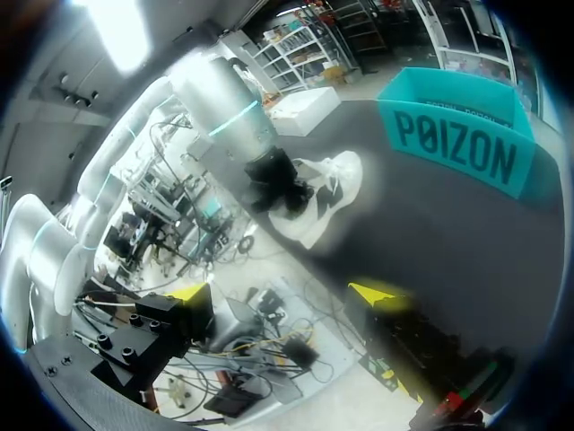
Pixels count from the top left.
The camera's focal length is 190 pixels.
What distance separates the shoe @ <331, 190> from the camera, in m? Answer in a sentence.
The distance from the camera to the shoe @ <331, 190> is 0.405 m.

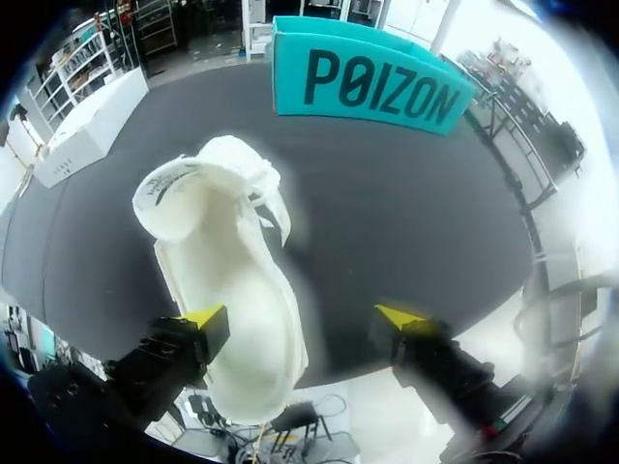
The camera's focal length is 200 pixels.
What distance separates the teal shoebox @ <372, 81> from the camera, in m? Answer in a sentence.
The distance from the camera to the teal shoebox @ <372, 81> is 0.255 m.

